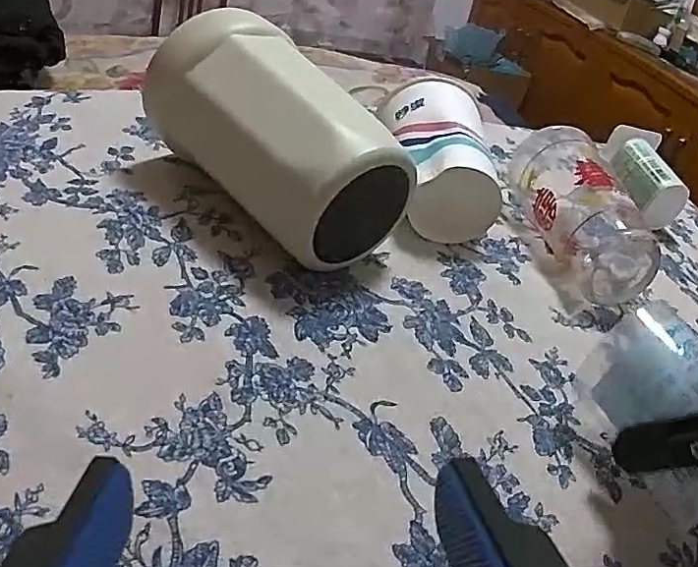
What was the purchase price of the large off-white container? The photo does not reveal its price.
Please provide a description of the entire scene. Several containers lie on their sides on a table covered with a white cloth bearing a blue floral pattern, including a large off-white one with a dark base, a white paper cup with coloured stripes and a clear cup with red markings. Two dark gripper fingers with blue inner surfaces appear at the bottom edge. Brown wooden furniture is visible in the background at the upper right.
I want to know how far the wooden sideboard at (638,75) is from the camera. Measure in centimeters. 149.7
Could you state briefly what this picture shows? The picture shows a robotic or hand-held gripper facing a group of cups and containers lying on a table with a floral tablecloth.
